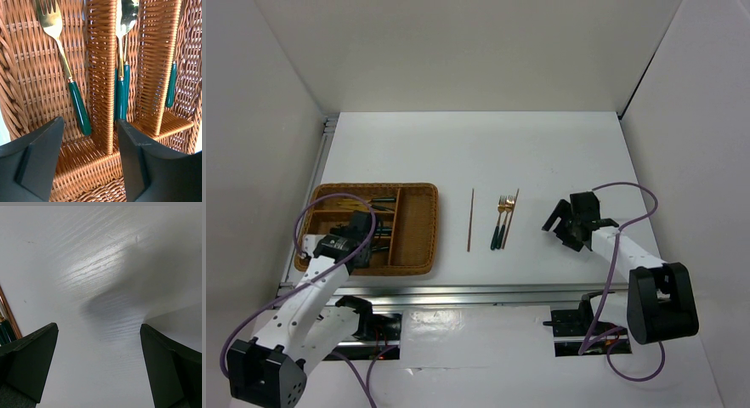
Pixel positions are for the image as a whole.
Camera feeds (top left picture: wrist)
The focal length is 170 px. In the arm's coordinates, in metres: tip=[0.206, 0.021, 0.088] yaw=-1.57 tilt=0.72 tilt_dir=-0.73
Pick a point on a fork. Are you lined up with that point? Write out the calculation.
Fork: pixel (66, 69)
Spot straight below the gripper: (62, 98)
Gap right in the image ≈ 0.006 m
Gap up in the image ≈ 0.036 m
Image right, in the arm's axes = (cos(yaw), sin(yaw)) = (cos(-1.57), sin(-1.57)) = (0.001, -1.000)
Image up, in the arm's axes = (-sin(yaw), cos(yaw)) = (1.000, 0.001)
Move = gap right × image right + gap up × image up = 0.006 × (0.001, -1.000) + 0.036 × (1.000, 0.001) = (0.036, -0.006) m
New position = tip + move = (0.206, 0.021) + (0.036, -0.006) = (0.242, 0.015) m
Length of the move = √(0.036² + (-0.006)²) = 0.036 m
Lined up (within 0.02 m)? 0.036 ≥ 0.02, so no
